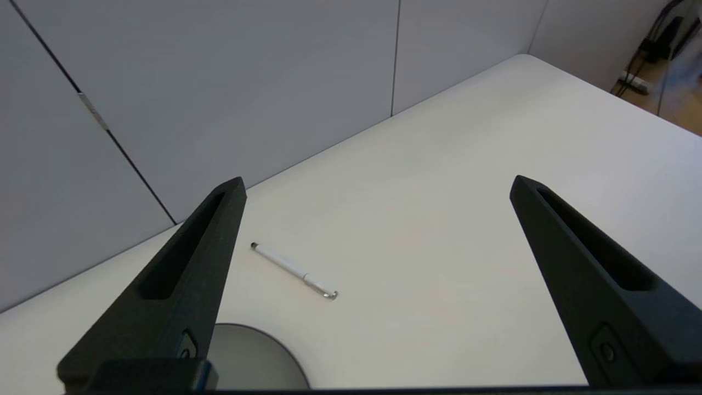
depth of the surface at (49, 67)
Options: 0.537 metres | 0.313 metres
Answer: 0.313 metres
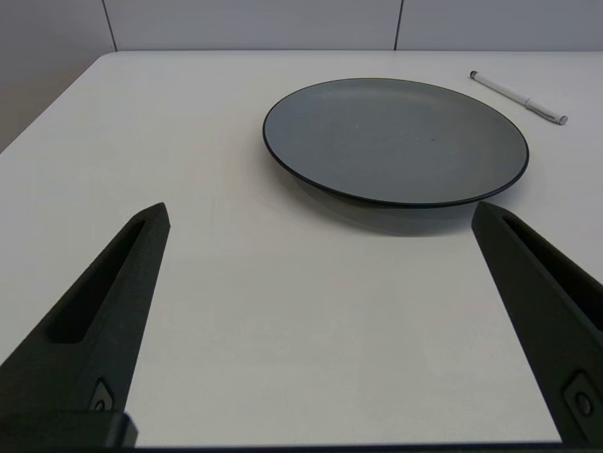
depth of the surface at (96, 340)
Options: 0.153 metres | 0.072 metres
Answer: 0.072 metres
